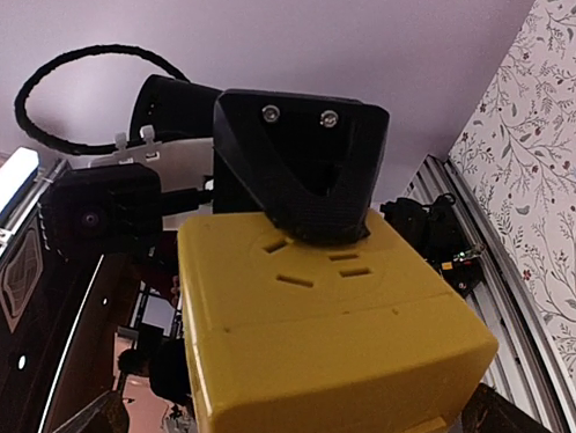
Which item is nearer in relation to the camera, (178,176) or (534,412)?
(178,176)

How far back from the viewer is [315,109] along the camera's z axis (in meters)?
0.140

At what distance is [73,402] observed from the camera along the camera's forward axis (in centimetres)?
374.3

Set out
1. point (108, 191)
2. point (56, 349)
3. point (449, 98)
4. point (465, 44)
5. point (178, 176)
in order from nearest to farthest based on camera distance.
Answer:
point (108, 191) < point (178, 176) < point (465, 44) < point (449, 98) < point (56, 349)

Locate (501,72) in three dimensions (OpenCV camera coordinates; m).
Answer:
(0.363, -0.244, 0.575)

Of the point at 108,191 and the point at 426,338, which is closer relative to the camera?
the point at 426,338

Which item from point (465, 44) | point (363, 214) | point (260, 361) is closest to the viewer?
point (260, 361)

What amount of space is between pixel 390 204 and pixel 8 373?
4212mm

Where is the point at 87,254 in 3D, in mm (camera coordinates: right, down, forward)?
(-90, 17, 162)

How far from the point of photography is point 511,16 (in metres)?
0.567

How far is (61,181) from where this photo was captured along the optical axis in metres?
0.149

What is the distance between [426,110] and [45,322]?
15.340 feet

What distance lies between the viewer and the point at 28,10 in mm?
542

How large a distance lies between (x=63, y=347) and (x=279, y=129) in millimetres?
4856

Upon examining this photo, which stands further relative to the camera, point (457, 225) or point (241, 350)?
point (457, 225)

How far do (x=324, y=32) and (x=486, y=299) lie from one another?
48.7cm

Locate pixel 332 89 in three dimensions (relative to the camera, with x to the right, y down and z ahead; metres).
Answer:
(0.079, -0.224, 0.673)

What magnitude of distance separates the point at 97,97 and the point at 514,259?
29.23 inches

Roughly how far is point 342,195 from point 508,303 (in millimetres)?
467

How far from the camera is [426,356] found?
6.5cm

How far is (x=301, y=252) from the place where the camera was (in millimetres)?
91

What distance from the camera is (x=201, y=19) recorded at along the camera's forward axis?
1.925 ft

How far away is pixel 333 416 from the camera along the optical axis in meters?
0.062
